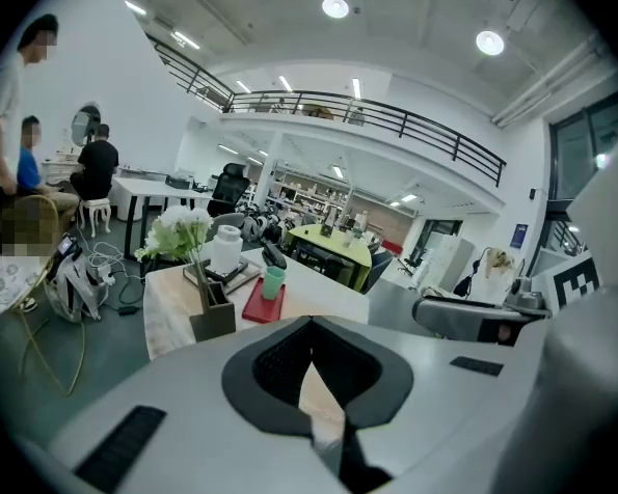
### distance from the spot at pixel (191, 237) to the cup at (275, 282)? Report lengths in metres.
0.26 m

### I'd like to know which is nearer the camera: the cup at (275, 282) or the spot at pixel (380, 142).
the cup at (275, 282)

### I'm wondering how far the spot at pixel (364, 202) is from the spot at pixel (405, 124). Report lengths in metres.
2.80 m

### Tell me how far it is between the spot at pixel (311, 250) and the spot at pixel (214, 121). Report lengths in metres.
4.57 m

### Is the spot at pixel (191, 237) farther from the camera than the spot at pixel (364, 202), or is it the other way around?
the spot at pixel (364, 202)

